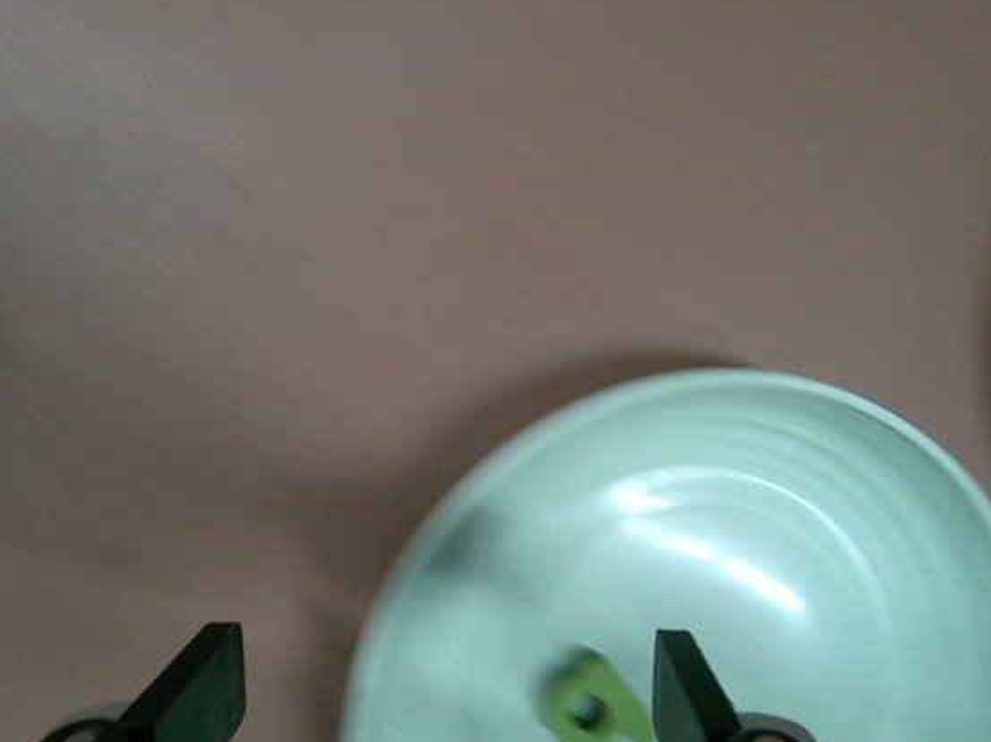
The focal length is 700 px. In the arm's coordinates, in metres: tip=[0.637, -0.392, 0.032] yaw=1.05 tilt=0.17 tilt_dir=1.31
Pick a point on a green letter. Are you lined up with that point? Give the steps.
Green letter: at (595, 701)
Where the gripper would land: (441, 627)
Offset right in the picture ≈ 0.045 m
Offset up in the picture ≈ -0.030 m
Picture right, in the arm's axes = (cos(yaw), sin(yaw)) = (cos(1.05), sin(1.05)) = (0.498, 0.867)
Picture up, in the arm's axes = (-sin(yaw), cos(yaw)) = (-0.867, 0.498)
Move = offset right * picture right + offset up * picture up = 0.045 * (0.498, 0.867) + (-0.030) * (-0.867, 0.498) = (0.048, 0.024) m
Target = tip + move = (0.637, -0.392) + (0.048, 0.024) = (0.685, -0.368) m
Length of the move = sqrt(0.048^2 + 0.024^2) = 0.054 m
Lined up (within 0.02 m)? 0.054 >= 0.02, so no
